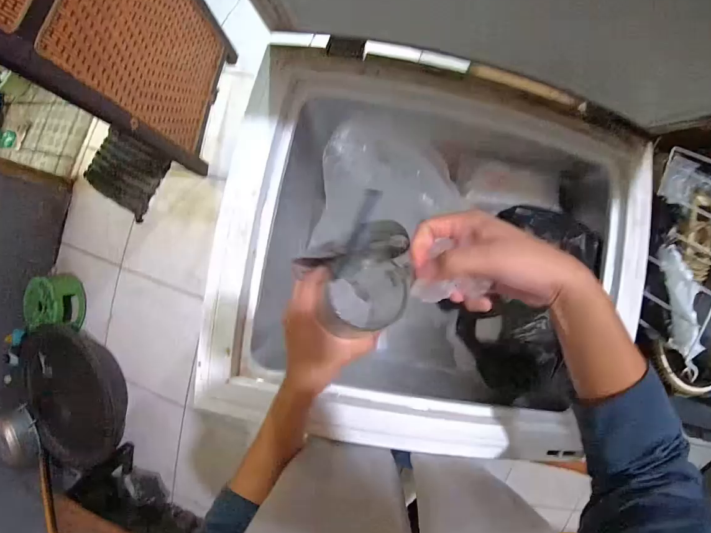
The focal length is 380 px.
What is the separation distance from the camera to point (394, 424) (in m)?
0.404

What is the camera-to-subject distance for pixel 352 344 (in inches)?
14.64

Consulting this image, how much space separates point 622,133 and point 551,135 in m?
0.112

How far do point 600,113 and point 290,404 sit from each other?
528mm

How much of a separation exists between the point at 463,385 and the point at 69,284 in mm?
1505

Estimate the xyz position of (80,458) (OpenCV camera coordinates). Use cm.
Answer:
(-109.3, 70.0, 105.5)

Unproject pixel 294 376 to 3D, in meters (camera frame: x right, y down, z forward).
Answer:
(-0.062, 0.108, 0.367)

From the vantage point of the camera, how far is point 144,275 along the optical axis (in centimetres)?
128.1

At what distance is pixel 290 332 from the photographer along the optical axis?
0.374 metres

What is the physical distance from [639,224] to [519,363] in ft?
0.857

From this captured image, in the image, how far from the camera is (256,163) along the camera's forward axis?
0.427 m

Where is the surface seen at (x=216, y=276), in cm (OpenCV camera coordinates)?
(-16.0, 0.9, 41.9)

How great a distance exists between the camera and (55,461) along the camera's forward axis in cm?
101.0

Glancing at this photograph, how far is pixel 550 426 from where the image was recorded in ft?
1.349

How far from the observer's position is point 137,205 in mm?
1276

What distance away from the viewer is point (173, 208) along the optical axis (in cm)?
126.3
